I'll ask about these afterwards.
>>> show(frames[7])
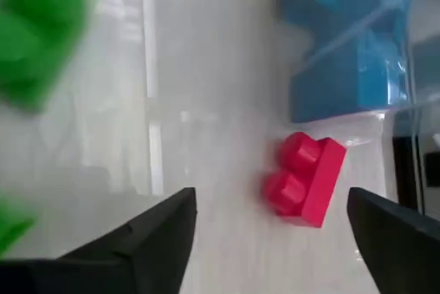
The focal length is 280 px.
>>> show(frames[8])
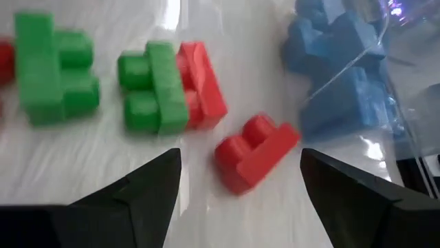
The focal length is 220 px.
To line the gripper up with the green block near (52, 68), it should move 10.8 cm to the left and 4.1 cm up.
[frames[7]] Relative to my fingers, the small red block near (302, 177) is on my right.
